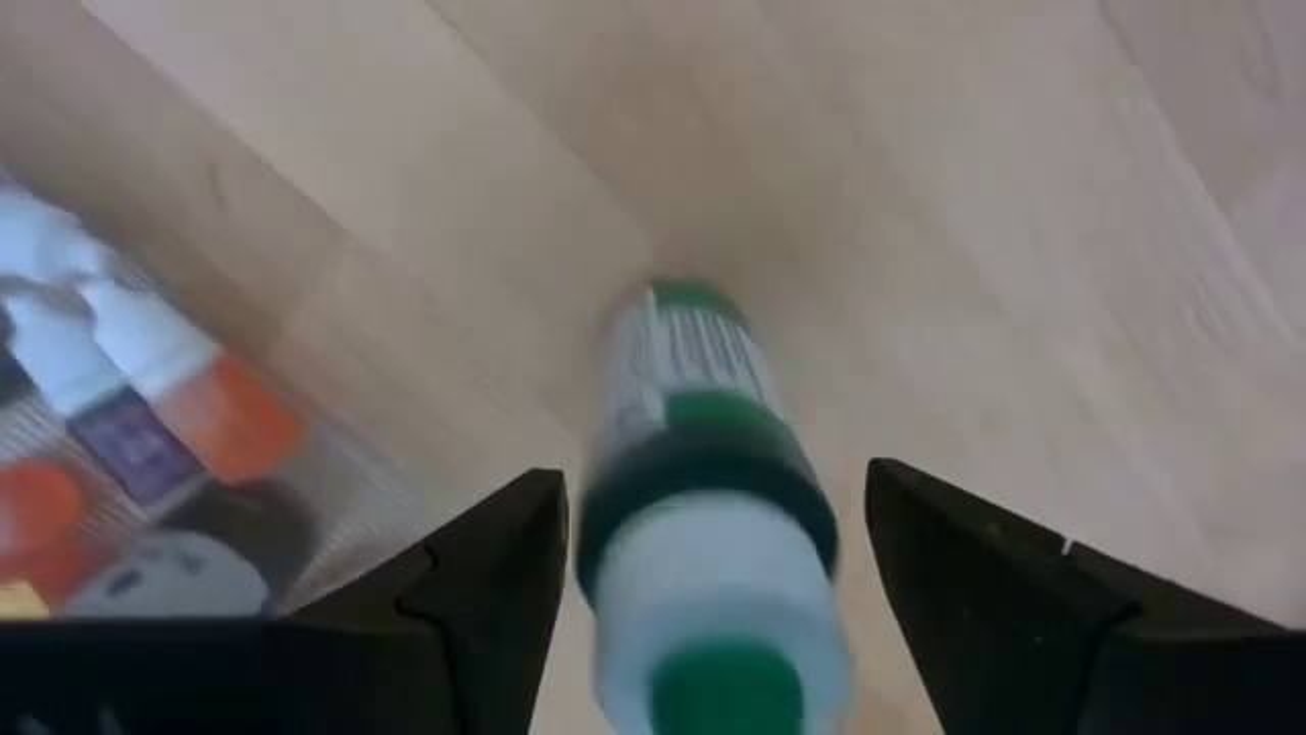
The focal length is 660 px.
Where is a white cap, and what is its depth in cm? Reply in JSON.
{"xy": [74, 376], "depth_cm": 13.7}
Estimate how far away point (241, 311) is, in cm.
13.7
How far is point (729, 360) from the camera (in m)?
0.115
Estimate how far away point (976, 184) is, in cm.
13.0
